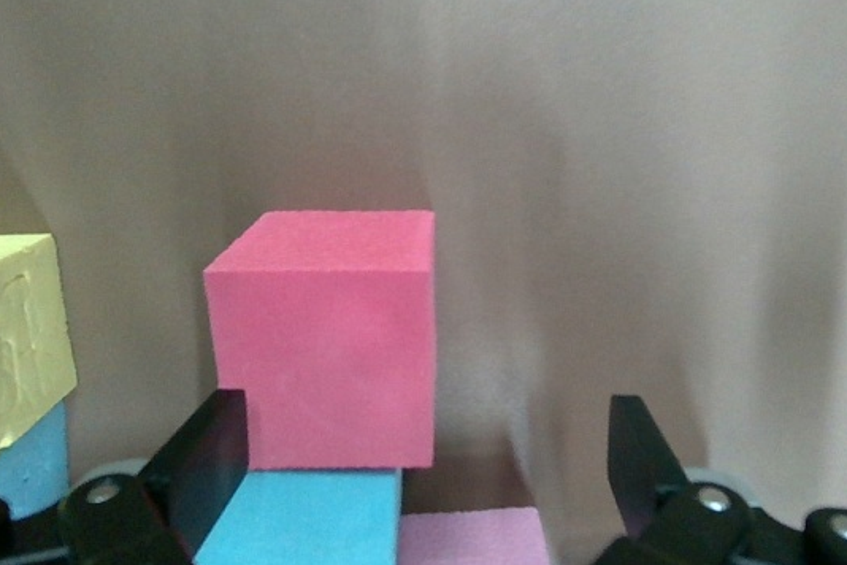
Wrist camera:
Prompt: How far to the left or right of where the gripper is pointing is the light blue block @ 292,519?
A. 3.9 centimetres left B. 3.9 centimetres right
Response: A. 3.9 centimetres left

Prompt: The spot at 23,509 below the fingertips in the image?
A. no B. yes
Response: B. yes

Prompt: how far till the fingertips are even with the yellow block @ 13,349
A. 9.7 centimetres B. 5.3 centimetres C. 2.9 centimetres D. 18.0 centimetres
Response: C. 2.9 centimetres

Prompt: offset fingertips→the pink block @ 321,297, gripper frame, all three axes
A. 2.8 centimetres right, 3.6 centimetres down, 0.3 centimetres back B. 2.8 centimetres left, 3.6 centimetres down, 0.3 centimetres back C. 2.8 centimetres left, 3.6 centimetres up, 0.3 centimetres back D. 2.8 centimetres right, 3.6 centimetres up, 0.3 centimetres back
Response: C. 2.8 centimetres left, 3.6 centimetres up, 0.3 centimetres back

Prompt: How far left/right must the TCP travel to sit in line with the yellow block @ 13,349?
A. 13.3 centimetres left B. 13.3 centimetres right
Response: A. 13.3 centimetres left

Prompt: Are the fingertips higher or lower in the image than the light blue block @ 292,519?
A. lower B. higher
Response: B. higher

